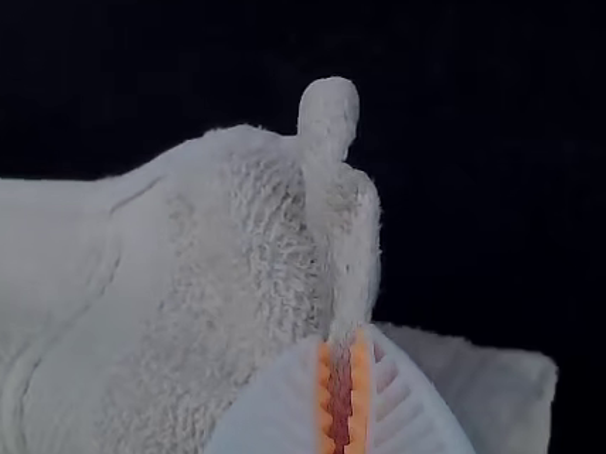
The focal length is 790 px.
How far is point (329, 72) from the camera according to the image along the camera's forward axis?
0.242 meters

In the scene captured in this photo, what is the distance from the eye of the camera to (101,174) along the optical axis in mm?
272

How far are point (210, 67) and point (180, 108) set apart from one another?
1.8 centimetres

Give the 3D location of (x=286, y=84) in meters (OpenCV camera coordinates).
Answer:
(-0.005, -0.046, 0.249)

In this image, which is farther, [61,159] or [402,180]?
[61,159]

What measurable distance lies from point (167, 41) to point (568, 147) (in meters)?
0.151

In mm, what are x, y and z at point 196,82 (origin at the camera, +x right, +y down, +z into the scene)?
(-37, -50, 265)

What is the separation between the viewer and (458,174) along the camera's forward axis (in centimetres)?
21.4

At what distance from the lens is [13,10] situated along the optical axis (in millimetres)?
333

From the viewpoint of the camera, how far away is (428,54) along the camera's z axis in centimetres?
22.9

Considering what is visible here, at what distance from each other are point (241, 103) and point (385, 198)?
0.063 metres

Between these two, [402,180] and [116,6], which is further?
[116,6]

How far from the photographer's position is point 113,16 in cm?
29.7

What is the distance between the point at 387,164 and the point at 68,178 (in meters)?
0.125

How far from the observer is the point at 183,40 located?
0.275 metres

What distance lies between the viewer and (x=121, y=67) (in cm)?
28.5

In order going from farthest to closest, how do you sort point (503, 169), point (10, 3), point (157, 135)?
point (10, 3) > point (157, 135) > point (503, 169)

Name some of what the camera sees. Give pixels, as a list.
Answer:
- towel (204,293)
